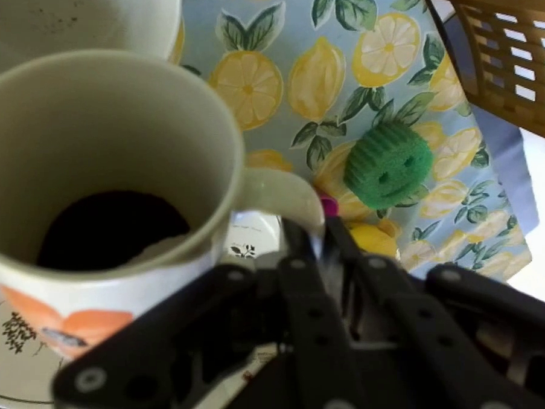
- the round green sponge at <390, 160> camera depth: 18.0 inches
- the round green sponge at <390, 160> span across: 3.5 inches
